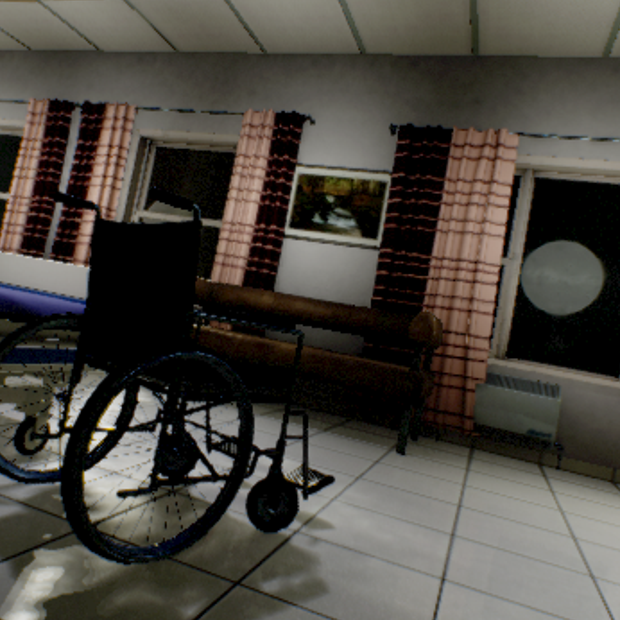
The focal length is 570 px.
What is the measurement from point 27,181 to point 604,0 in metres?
5.64

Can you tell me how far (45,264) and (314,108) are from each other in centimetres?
339

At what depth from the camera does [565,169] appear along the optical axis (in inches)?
187

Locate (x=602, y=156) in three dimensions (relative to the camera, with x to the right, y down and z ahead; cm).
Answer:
(232, -123, 462)

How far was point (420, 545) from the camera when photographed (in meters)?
2.15

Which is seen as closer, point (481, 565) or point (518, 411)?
point (481, 565)

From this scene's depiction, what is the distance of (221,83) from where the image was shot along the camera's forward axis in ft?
18.7

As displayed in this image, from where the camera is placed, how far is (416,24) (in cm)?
462

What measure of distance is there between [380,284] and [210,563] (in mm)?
3496

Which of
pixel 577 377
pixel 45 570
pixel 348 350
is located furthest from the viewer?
pixel 348 350

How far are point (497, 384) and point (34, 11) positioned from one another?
220 inches

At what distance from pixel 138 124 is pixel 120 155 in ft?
1.35

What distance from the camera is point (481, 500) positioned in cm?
302

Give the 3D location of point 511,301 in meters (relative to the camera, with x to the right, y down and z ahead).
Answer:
(1.68, -0.08, 4.89)

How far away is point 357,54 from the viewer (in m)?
5.31

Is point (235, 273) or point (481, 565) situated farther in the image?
point (235, 273)

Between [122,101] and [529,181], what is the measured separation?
13.9 ft

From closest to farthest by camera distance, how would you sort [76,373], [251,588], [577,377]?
[251,588] < [76,373] < [577,377]

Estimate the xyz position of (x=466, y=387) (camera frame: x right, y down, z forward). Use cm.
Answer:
(123, 60, 461)

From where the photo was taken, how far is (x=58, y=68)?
6363 mm

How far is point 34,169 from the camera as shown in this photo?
6117 mm

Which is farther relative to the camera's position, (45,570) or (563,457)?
(563,457)

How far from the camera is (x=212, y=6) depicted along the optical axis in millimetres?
4855
